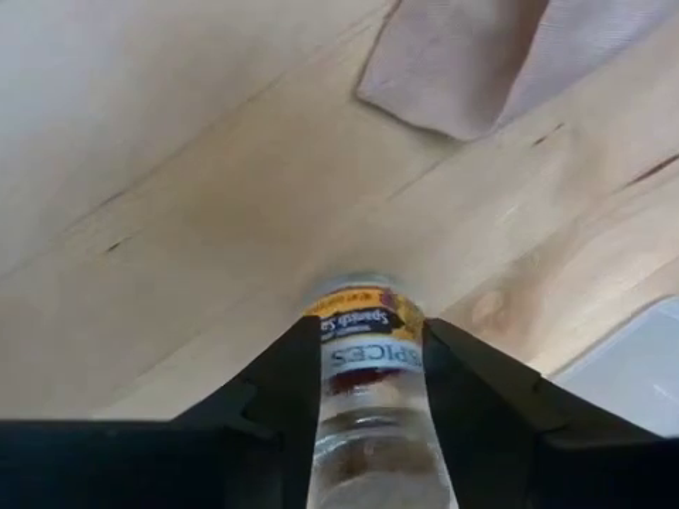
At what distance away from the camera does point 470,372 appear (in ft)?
0.255

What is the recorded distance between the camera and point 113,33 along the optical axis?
103mm

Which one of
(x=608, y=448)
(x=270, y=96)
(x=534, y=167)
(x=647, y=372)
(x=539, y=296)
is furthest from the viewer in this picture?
(x=647, y=372)

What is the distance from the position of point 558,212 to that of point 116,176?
138 mm

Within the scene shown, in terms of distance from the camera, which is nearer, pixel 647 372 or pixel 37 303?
pixel 37 303

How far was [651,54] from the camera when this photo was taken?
146 mm

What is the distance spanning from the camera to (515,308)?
16.9 cm

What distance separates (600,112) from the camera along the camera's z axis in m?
0.148

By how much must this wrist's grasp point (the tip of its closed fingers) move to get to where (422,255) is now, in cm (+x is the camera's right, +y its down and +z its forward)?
(2.2, -2.0, 4.0)

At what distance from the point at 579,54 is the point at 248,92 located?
0.087 meters

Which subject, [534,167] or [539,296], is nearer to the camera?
[534,167]

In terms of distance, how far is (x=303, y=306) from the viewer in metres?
0.144

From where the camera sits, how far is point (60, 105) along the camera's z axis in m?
0.105

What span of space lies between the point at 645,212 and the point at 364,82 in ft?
0.387

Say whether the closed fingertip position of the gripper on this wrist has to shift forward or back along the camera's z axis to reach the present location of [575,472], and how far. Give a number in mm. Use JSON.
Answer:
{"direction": "back", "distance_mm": 58}

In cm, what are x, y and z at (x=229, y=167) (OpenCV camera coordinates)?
(-3.0, -2.3, 12.2)

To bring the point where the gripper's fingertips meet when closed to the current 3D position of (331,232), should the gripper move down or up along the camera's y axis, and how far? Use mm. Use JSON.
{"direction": "up", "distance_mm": 27}

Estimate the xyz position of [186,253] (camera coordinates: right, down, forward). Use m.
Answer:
(-0.044, 0.000, 0.128)

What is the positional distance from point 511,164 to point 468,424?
0.309 ft

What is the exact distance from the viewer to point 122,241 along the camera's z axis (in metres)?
0.121

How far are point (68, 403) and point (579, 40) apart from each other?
6.96 inches

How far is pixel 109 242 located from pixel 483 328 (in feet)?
0.418

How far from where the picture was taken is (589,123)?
0.149 metres

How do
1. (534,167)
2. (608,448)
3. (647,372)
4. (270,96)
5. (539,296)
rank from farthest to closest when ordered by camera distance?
(647,372) > (539,296) > (534,167) > (270,96) > (608,448)

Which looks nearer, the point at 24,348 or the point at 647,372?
the point at 24,348

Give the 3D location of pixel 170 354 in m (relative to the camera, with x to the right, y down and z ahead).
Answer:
(-0.052, 0.031, 0.139)

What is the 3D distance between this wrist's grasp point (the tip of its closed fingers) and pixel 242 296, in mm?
46
